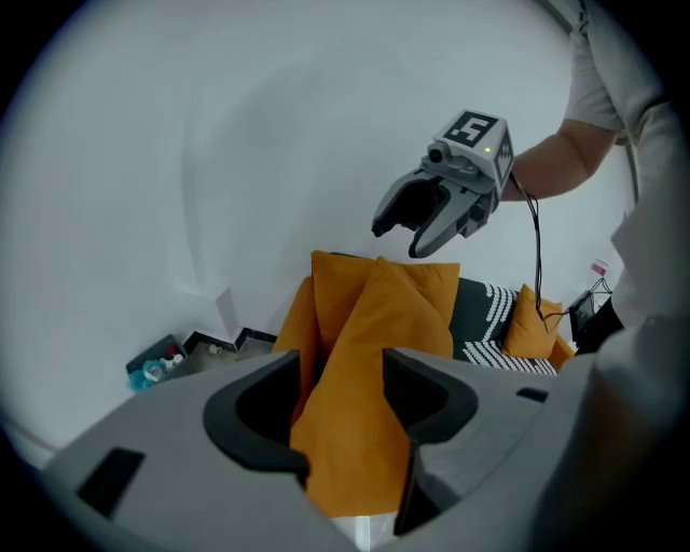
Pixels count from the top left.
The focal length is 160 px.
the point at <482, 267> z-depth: 66 cm
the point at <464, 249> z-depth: 61 cm
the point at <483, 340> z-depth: 69 cm
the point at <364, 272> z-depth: 43 cm
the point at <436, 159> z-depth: 17 cm
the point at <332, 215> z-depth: 56 cm
